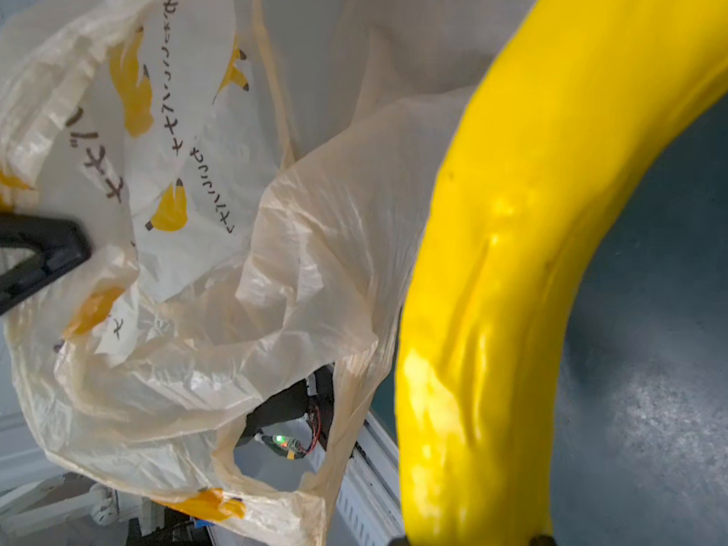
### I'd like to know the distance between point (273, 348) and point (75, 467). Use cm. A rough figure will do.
Estimated: 9 cm.

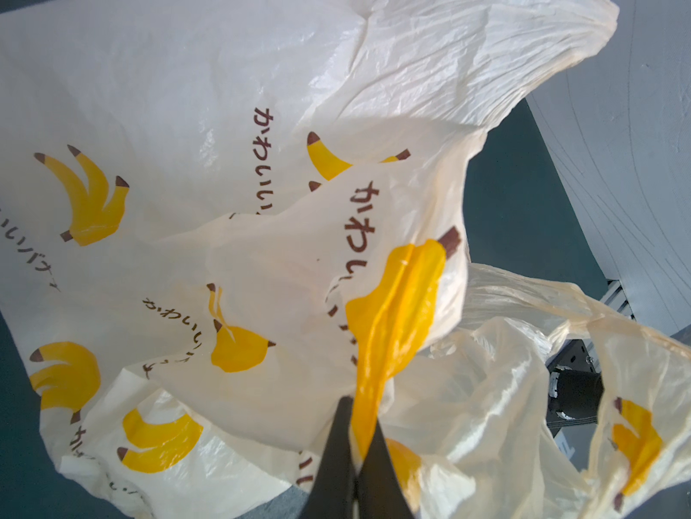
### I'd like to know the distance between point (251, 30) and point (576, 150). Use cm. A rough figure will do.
Estimated: 66 cm.

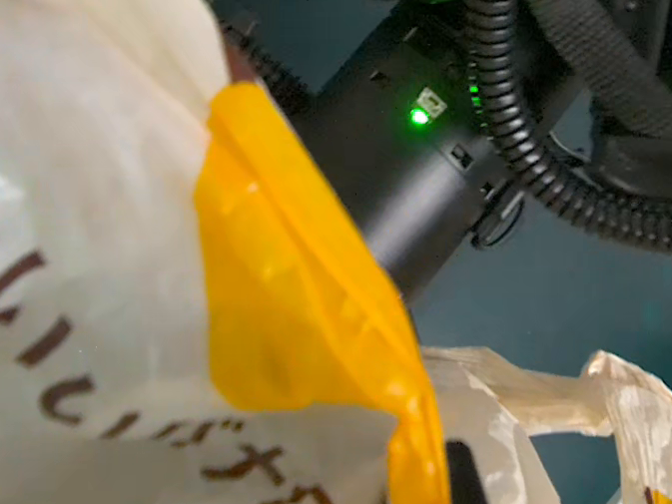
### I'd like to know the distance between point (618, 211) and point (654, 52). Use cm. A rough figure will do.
Estimated: 3 cm.

